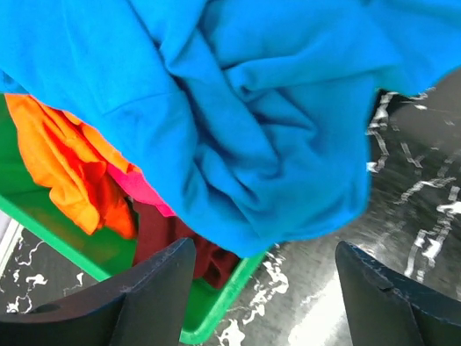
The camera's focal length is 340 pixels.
<question>Turning the camera which way, left or right, would fail to move the green bin @ 104,254 toward the centre of the frame?</question>
<answer>right</answer>
<question>Would a gripper nudging the green bin @ 104,254 straight to the image's closest side edge push it left or right?</question>
<answer>left</answer>
